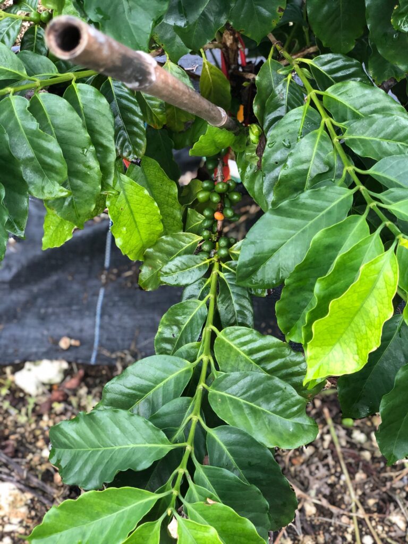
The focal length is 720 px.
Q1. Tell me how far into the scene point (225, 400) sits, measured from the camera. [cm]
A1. Somewhere near 71.4 centimeters.

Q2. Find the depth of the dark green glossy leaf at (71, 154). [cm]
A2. Somewhere near 72.7 centimeters.

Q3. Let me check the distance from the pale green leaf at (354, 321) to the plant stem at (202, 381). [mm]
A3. ~216 millimeters

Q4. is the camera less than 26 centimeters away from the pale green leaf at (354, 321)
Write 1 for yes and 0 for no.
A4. 0

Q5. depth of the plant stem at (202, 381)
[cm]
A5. Approximately 74.6 centimeters.

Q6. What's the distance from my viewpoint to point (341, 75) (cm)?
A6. The depth is 78.4 centimeters.

